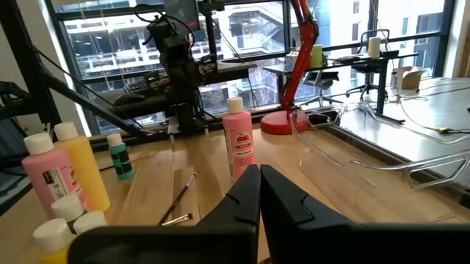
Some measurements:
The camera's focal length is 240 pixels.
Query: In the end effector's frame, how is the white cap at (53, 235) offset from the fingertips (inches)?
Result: left 7.5, down 4.6, forward 3.2
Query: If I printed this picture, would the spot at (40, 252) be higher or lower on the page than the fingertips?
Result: lower
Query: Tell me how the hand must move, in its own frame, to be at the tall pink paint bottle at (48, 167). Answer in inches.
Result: left 10.6, down 3.9, forward 7.2
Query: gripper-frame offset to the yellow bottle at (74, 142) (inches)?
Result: left 10.5, down 3.5, forward 9.5
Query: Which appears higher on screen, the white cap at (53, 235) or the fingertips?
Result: the fingertips
